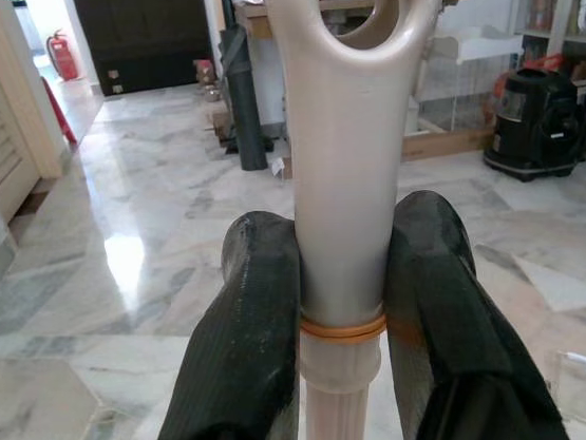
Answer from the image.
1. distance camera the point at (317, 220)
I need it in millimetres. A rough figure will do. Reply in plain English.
82mm, roughly.
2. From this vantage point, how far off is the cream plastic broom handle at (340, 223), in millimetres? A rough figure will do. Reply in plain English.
It's about 80mm away.
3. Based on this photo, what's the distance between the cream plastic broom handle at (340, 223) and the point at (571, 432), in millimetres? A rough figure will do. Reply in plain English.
The distance is about 1045mm.
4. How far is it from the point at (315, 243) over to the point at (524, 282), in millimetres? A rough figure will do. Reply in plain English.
Roughly 1350mm in a straight line.
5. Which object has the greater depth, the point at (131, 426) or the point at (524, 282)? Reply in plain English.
That's the point at (524, 282).
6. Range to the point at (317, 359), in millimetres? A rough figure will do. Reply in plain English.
Approximately 96mm.
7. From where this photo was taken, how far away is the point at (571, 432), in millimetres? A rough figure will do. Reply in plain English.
Looks like 857mm.
